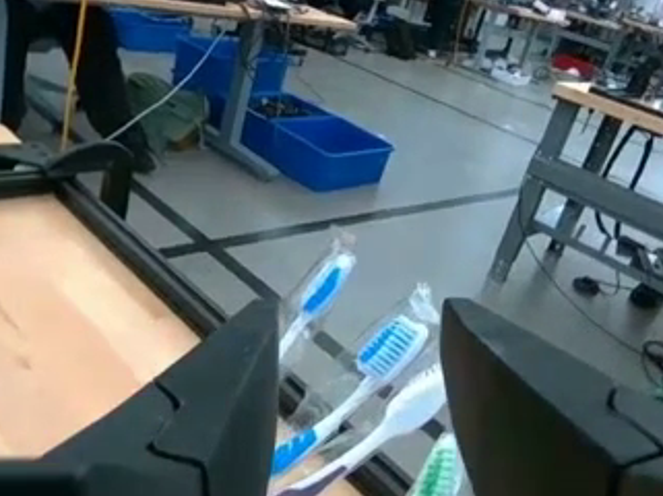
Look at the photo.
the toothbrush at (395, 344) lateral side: Right
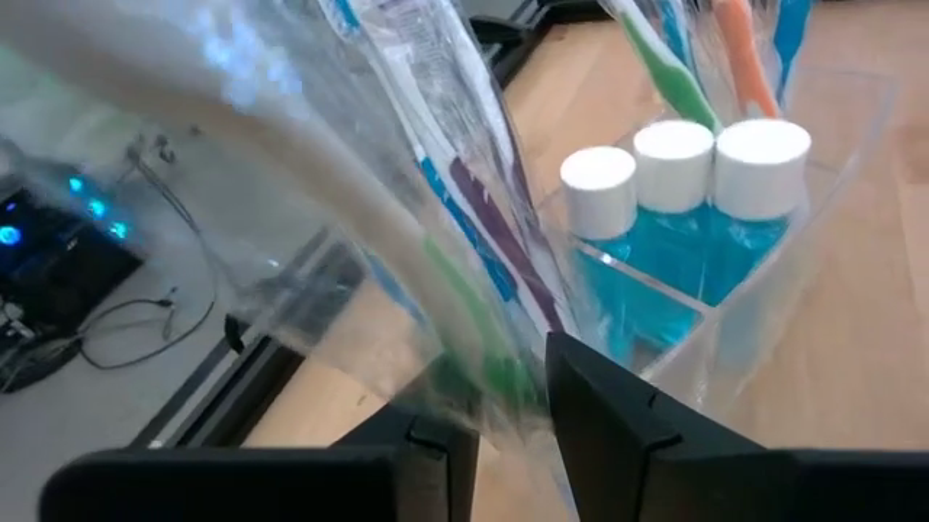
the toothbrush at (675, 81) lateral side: Right
